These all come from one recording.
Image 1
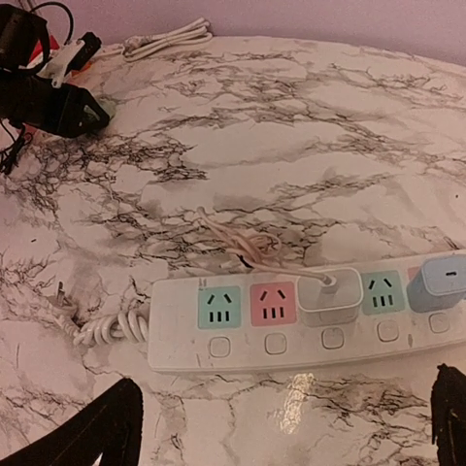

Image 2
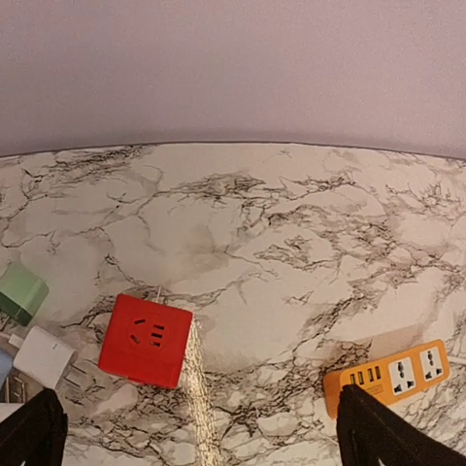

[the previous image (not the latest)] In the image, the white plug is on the right.
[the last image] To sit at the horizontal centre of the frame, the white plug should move right.
